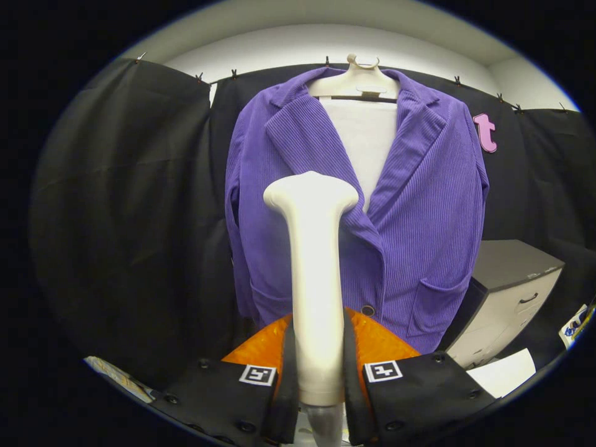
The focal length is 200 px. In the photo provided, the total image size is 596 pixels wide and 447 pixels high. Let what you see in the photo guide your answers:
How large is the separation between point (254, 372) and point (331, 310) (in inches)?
2.45

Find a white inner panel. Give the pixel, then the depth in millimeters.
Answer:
(367, 139), 265 millimeters

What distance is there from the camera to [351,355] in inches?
2.89

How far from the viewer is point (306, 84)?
0.286 metres

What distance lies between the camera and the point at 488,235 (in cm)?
81.8

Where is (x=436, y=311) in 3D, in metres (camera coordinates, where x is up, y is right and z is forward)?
(-0.178, 0.239, 0.263)

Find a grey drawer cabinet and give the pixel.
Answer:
[508, 292]

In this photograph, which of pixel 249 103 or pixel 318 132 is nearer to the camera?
pixel 318 132

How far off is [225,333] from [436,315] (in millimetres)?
1185

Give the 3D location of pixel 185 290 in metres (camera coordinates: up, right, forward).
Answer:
(-0.359, -0.555, 0.823)

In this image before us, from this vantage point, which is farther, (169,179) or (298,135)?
(169,179)

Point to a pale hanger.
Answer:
[361, 77]

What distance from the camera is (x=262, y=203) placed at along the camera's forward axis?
28.9 cm

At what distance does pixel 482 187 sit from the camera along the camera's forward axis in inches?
9.25

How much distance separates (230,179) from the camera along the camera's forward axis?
305 mm

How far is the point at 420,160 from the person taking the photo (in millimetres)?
245

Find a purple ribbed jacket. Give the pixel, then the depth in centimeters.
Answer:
(415, 205), 25.3 centimeters

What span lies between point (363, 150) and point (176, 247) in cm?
86.9

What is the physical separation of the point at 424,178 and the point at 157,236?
90.9 centimetres

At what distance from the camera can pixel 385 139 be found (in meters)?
0.259

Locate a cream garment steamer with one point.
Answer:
(313, 249)

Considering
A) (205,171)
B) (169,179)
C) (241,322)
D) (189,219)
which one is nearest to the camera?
(169,179)
